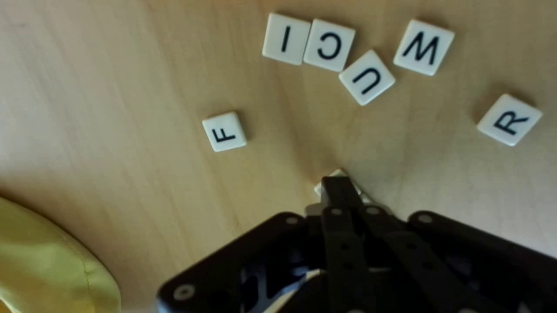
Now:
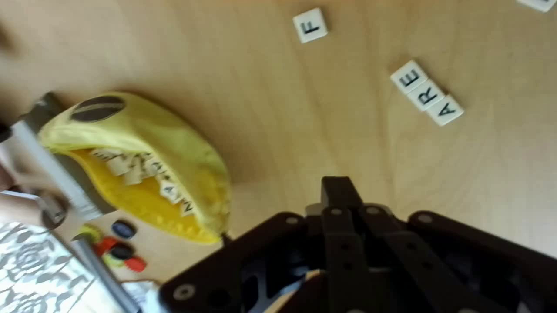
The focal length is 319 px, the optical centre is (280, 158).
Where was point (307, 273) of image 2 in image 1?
moved
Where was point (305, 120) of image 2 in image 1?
[222, 239]
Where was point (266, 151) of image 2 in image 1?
[173, 271]
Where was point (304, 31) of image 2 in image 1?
[217, 139]
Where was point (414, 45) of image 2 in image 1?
[355, 167]
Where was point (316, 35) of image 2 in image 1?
[231, 145]
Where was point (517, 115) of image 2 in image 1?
hidden
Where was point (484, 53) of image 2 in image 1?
[437, 183]
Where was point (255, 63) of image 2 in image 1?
[155, 169]
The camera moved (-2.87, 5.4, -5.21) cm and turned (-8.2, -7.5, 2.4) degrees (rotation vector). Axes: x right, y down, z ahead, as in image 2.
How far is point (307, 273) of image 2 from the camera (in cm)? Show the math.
Match in image 1: it moved, so can't triangulate
Estimated depth: about 12.6 cm
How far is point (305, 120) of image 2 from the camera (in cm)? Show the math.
Match in image 1: (222, 239)
Lens distortion: small
Corrected for the turn = (222, 239) rotated by (8.2, 7.5, -2.4) degrees = (268, 192)
Parallax in y = 192 - 120 = 72 px
Pixels from centre = 192 - 158 = 34 px
Depth = (focal length * move down - pixels from centre * move ahead) / parallax = (319 * 5.4 - 34 * (-5.21)) / 72 = (1722.6 - (-177.14)) / 72 = 1899.74 / 72 = 26.4 cm
